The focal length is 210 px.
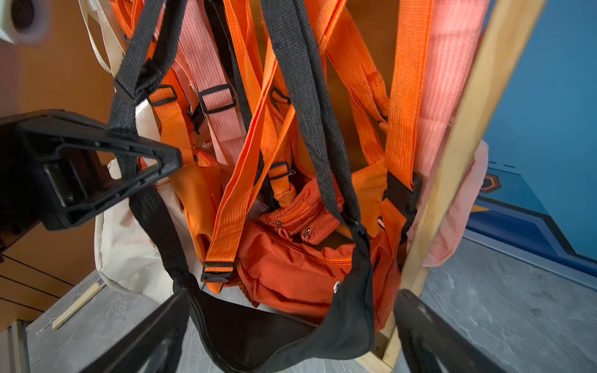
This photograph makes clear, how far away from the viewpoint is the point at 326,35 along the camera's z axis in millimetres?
132

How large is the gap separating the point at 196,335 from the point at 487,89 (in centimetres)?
52.7

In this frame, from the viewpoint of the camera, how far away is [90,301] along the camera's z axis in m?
0.506

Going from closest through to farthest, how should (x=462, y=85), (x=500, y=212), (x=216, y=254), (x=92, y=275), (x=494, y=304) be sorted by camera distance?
(x=462, y=85)
(x=216, y=254)
(x=494, y=304)
(x=500, y=212)
(x=92, y=275)

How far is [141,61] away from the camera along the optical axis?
122mm

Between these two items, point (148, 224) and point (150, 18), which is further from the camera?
point (148, 224)

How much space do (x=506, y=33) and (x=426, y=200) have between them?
0.120m

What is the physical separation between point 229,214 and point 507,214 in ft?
1.622

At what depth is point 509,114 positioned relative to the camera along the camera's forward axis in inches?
11.82

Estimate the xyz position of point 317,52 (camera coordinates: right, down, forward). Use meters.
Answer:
(0.014, -0.068, 0.118)

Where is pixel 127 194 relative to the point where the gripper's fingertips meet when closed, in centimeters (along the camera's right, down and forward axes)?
(-11.9, -4.2, 5.6)

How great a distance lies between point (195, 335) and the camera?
1.334 feet

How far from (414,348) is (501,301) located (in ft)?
1.373

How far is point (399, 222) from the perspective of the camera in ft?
0.755

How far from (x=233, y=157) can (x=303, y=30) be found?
0.770ft

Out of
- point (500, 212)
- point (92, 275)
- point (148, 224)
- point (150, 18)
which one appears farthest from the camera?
point (92, 275)

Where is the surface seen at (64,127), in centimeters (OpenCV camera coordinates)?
(-13.5, -3.0, 12.4)

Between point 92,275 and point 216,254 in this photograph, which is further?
point 92,275

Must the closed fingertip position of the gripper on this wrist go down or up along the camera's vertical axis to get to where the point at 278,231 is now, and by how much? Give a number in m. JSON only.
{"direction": "down", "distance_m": 0.026}

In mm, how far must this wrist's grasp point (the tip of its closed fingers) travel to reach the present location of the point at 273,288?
278

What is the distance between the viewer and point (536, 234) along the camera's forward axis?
380mm

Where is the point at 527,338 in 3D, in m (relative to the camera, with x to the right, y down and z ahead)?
(0.352, 0.218, 0.313)

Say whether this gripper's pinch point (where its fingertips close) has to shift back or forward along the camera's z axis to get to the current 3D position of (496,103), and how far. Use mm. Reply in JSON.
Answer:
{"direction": "forward", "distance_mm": 19}

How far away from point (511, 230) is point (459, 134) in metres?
0.429

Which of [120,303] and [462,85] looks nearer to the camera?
[462,85]

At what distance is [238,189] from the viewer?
22.0 centimetres

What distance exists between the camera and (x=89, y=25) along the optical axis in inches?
12.36
